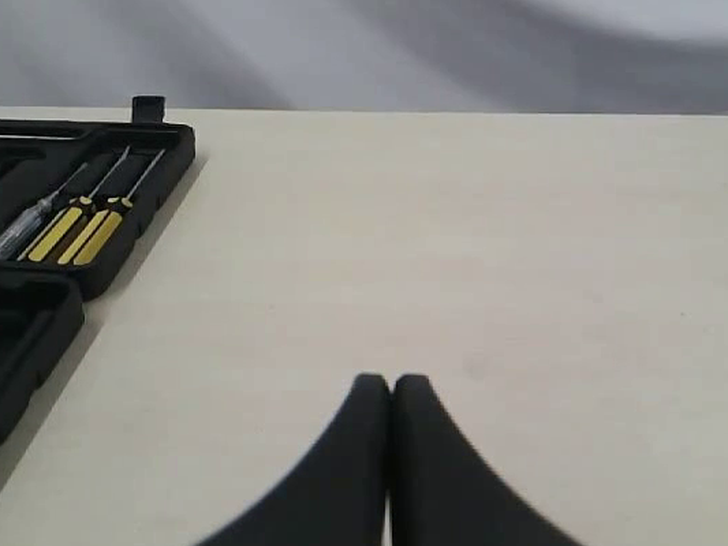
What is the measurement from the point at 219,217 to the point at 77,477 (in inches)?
8.82

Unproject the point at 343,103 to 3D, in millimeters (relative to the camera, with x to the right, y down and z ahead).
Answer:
(-27, -222, 871)

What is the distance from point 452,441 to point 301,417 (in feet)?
0.845

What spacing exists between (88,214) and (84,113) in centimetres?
22.9

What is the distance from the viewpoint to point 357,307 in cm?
41.0

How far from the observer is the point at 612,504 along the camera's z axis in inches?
11.76

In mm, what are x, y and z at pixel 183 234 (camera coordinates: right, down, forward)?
(-126, -27, 475)

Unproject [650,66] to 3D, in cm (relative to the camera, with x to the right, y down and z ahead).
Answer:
(33.6, -24.3, 78.5)

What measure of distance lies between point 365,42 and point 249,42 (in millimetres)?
147

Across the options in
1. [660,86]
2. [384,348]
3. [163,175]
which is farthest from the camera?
[660,86]

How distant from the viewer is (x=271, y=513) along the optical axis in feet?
0.238

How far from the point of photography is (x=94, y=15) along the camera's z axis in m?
0.848

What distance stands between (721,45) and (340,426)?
826 millimetres

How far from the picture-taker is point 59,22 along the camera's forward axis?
2.815ft

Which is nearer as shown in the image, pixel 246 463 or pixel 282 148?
pixel 246 463

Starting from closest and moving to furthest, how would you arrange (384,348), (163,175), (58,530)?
(58,530)
(384,348)
(163,175)

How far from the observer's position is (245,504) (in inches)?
11.88

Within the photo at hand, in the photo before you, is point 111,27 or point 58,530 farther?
point 111,27

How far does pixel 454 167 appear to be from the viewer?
1.818 feet

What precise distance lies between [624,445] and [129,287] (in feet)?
0.982

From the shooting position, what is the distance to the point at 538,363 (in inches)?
14.55

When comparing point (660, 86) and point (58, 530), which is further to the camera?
point (660, 86)

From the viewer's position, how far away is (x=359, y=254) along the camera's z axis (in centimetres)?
45.4
